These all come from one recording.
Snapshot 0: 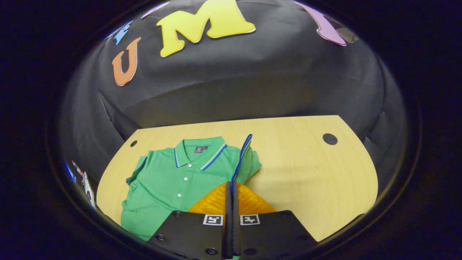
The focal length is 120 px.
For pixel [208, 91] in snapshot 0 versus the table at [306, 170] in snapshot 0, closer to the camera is the table at [306, 170] in snapshot 0.
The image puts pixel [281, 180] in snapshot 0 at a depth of 8.6 inches.
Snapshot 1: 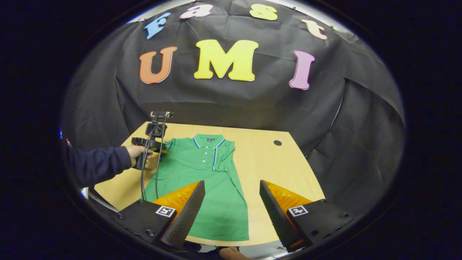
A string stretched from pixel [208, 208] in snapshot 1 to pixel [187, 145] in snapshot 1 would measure 15.0 inches.
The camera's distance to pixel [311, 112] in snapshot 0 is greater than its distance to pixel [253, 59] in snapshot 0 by 3.8 inches.
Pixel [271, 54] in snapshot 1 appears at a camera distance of 19.6 inches.
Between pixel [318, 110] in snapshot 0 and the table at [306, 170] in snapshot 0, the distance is 11.8 inches.
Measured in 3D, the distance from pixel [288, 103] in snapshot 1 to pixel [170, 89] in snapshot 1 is 30.5 inches.
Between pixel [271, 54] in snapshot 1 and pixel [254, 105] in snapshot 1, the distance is 15.2 inches.
